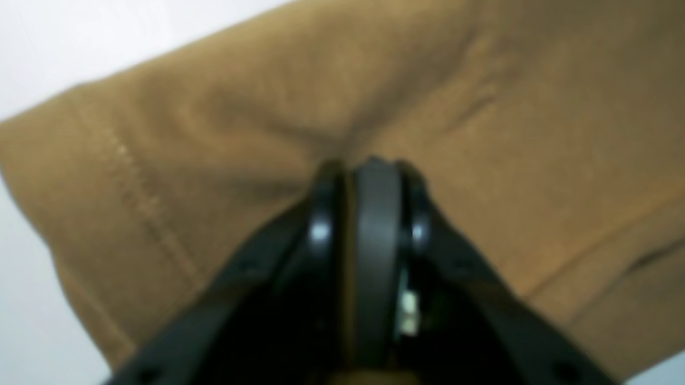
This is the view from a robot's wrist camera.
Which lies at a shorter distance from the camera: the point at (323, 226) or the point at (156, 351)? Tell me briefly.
Should be the point at (156, 351).
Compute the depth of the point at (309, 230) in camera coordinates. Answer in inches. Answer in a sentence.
It's 4 in away.
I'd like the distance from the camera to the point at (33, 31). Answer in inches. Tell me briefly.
Around 5 in.
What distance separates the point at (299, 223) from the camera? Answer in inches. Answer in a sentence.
The depth is 4 in.
